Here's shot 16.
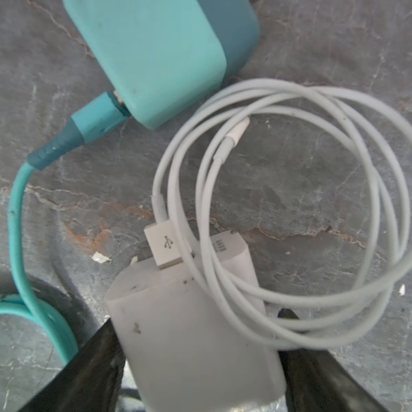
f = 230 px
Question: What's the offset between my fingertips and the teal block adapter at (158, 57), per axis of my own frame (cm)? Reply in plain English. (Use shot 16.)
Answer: 1.3 cm to the left, 9.2 cm up and 1.8 cm forward, gripper frame.

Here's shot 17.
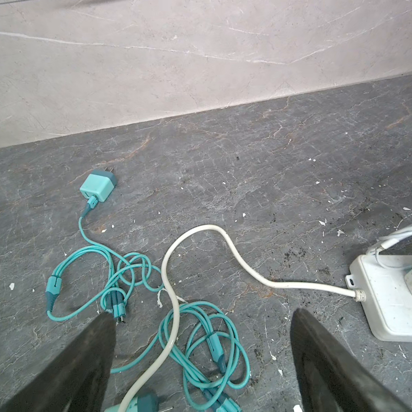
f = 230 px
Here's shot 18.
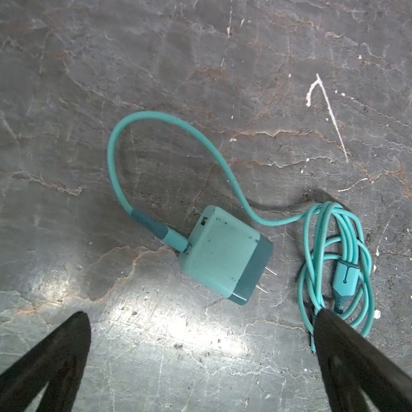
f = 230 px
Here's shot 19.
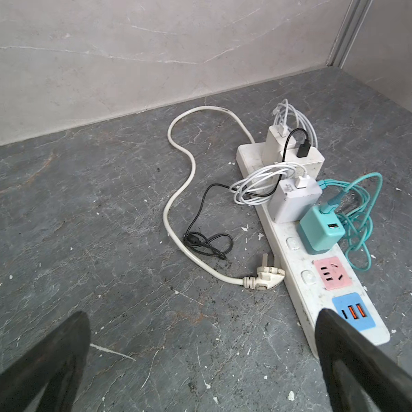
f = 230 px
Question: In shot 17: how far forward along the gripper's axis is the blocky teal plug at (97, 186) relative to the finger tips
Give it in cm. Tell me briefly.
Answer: Something like 28.8 cm.

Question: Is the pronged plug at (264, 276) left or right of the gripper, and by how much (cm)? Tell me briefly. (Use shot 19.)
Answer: 7.5 cm to the right, more or less.

